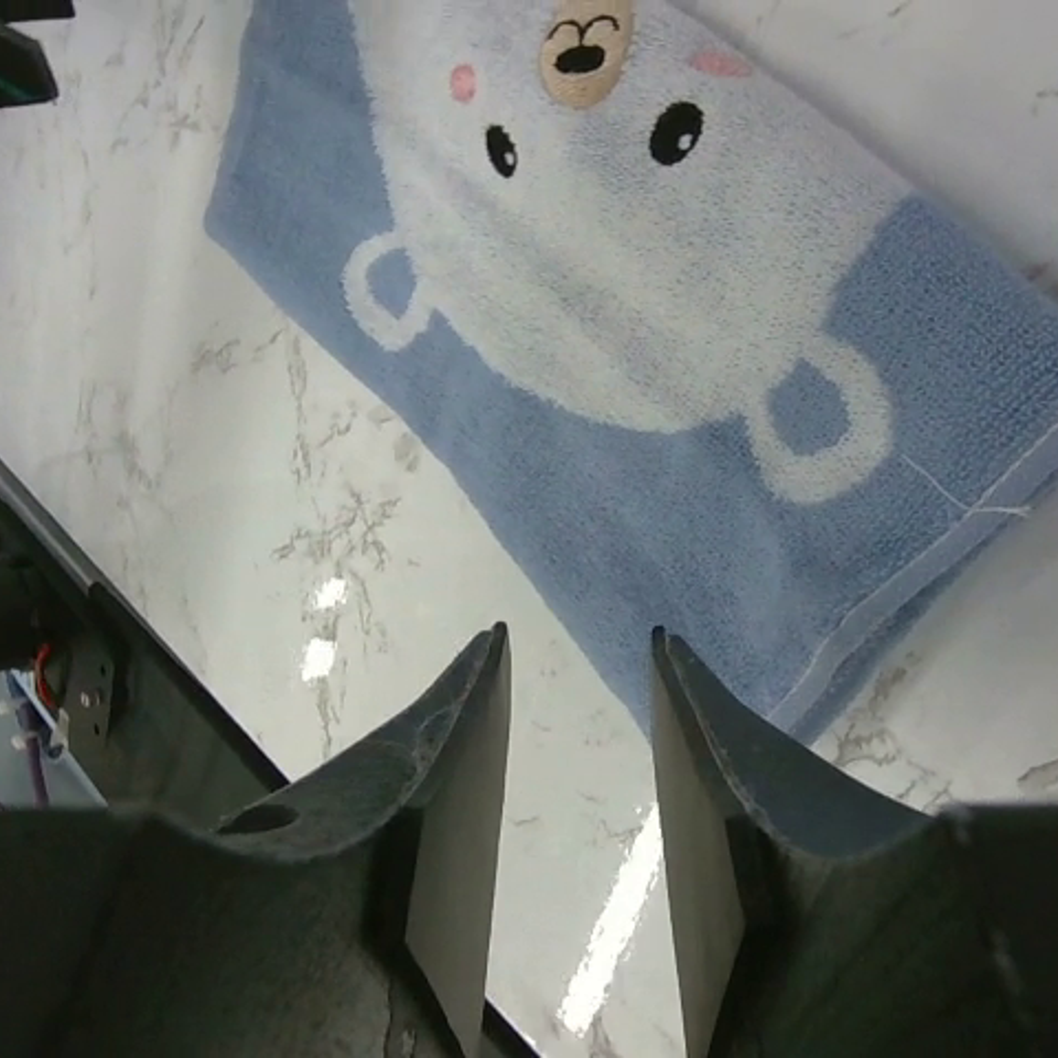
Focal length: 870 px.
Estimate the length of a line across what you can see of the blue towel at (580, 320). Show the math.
Real span ~ 13.6 cm
Opposite edges: (445, 462), (795, 95)
Span in pixels = sqrt((795 - 445)**2 + (462 - 95)**2) = 507 px
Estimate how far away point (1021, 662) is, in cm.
18.2
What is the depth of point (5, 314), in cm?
48.1
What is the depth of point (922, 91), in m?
0.177
